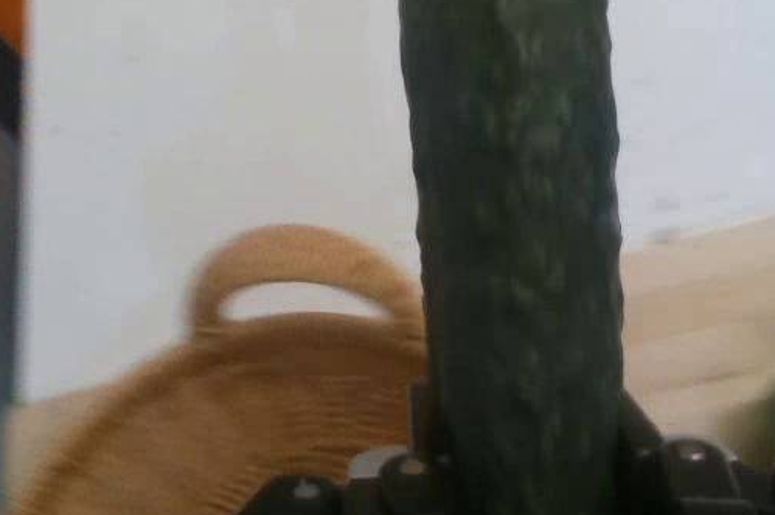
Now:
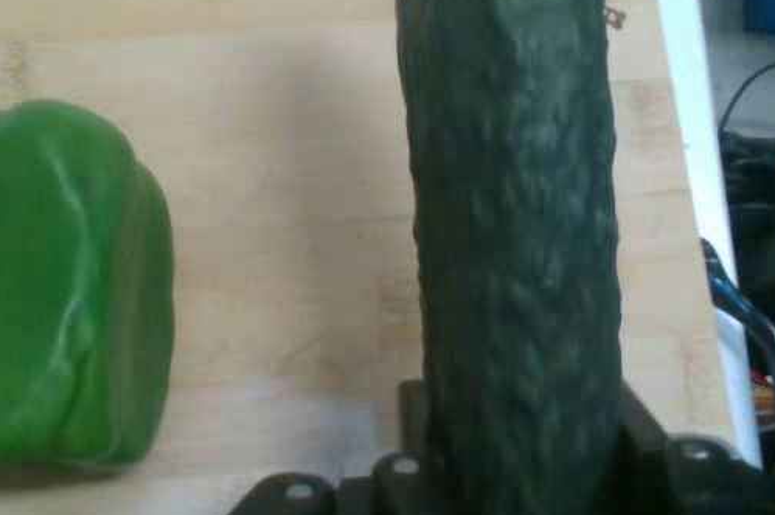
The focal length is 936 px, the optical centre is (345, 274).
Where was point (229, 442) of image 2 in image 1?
out of view
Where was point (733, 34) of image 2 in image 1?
out of view
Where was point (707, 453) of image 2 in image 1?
on the gripper
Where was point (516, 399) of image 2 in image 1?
moved
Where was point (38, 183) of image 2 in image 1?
out of view
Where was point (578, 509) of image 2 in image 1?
moved
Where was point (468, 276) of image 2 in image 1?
moved
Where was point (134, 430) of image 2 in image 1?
out of view
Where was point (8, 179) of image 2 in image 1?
out of view
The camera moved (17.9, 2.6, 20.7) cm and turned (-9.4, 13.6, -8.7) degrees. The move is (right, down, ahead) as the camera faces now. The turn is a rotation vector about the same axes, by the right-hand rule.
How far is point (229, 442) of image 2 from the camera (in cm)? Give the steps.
Same point in image 1: out of view, so can't triangulate
Estimated depth ≈ 24.0 cm
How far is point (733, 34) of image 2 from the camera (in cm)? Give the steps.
Same point in image 1: out of view, so can't triangulate
Estimated depth ≈ 87.2 cm
